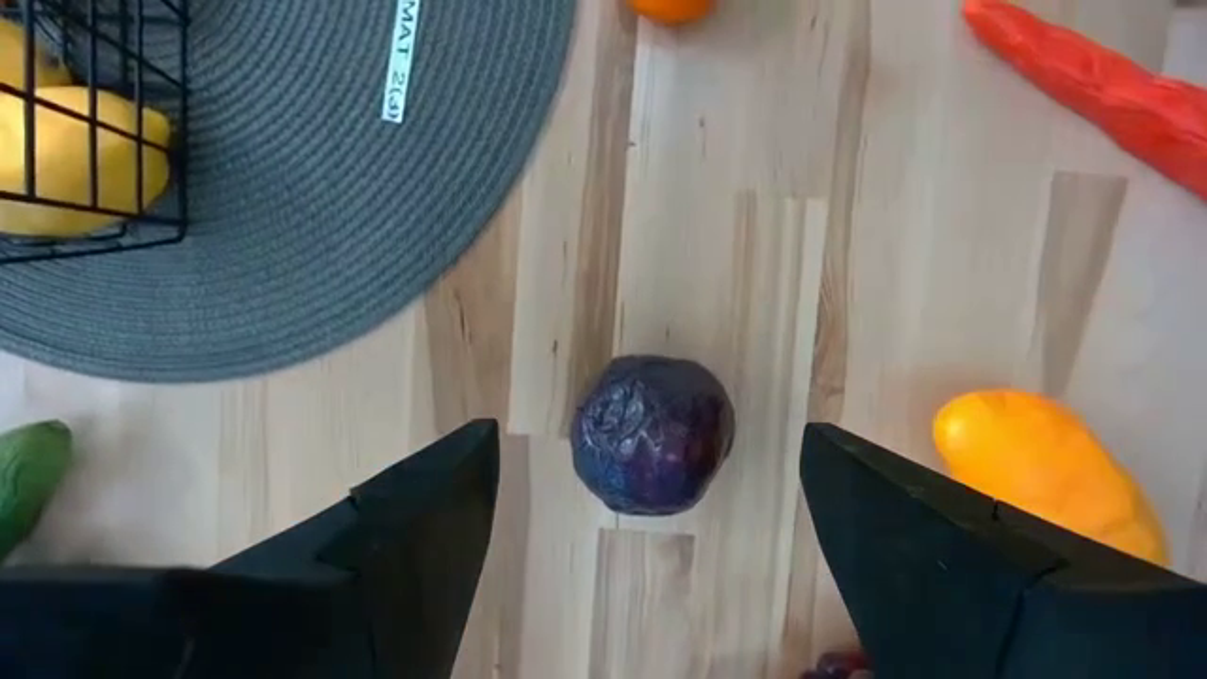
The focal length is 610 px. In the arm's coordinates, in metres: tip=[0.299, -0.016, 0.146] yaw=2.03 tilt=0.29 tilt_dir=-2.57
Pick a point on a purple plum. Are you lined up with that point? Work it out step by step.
Purple plum: at (653, 432)
Spot straight below the gripper: (646, 378)
Gap right in the image ≈ 0.002 m
Gap up in the image ≈ -0.019 m
Image right, in the arm's axes = (cos(yaw), sin(yaw)) = (cos(2.03), sin(2.03)) = (-0.443, 0.896)
Image up, in the arm's axes = (-sin(yaw), cos(yaw)) = (-0.896, -0.443)
Move = gap right × image right + gap up × image up = 0.002 × (-0.443, 0.896) + (-0.019) × (-0.896, -0.443) = (0.016, 0.010) m
Target = tip + move = (0.299, -0.016) + (0.016, 0.010) = (0.315, -0.006) m
Distance to move = √(0.016² + 0.010²) = 0.019 m
Lined up (within 0.02 m)? 0.019 < 0.02, so yes
